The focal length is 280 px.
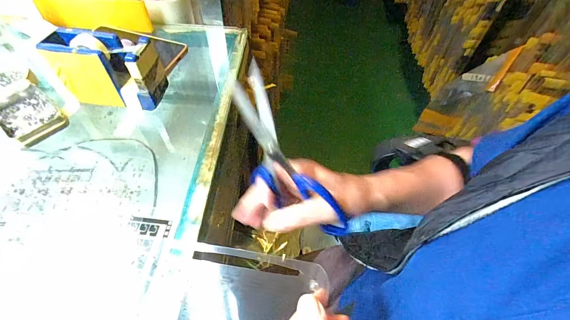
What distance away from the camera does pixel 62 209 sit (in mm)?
291

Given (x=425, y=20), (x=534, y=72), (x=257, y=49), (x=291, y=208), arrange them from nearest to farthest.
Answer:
1. (x=291, y=208)
2. (x=534, y=72)
3. (x=257, y=49)
4. (x=425, y=20)

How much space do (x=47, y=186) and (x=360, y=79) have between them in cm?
155.3

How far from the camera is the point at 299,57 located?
1.49 meters

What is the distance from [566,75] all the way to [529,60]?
4.74 inches

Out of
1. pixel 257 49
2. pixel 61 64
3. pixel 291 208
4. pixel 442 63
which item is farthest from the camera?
pixel 442 63

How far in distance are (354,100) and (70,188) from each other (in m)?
1.48

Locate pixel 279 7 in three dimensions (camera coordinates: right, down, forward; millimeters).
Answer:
(-22, -631, 1166)

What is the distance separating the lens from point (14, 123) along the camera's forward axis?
35.0cm

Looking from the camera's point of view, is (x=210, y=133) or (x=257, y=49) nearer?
(x=210, y=133)

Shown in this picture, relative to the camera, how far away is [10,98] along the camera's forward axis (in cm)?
37.0

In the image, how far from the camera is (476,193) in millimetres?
226

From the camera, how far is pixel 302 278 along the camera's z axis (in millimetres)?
219

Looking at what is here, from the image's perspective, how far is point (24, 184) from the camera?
0.998ft

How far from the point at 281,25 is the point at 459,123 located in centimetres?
80.0

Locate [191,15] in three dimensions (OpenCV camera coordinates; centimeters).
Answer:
(-17.9, -27.8, 54.1)

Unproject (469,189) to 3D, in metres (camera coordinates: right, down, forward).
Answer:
(0.155, 0.025, 0.238)

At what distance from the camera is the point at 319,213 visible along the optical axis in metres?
0.26

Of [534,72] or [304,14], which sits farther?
[304,14]

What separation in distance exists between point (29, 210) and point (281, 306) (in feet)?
0.90

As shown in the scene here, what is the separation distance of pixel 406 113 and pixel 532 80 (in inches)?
28.46

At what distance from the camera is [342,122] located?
1.63 m

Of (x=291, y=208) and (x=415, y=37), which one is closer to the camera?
(x=291, y=208)
